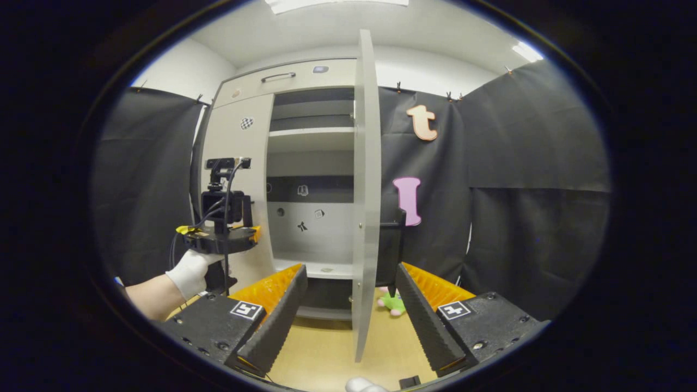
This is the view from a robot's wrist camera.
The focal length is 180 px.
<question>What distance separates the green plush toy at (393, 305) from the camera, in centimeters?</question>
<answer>It's about 61.9 cm away.</answer>
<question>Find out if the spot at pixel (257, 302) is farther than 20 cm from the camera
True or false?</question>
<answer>False</answer>
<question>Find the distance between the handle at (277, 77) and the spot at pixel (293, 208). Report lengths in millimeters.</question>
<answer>Roughly 620 mm in a straight line.</answer>
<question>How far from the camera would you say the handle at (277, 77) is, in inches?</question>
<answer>The camera is 15.2 in from the handle at (277, 77).</answer>
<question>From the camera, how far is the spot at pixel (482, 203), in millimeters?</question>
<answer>The depth is 816 mm.</answer>
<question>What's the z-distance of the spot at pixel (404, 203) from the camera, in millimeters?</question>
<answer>Its depth is about 945 mm.</answer>
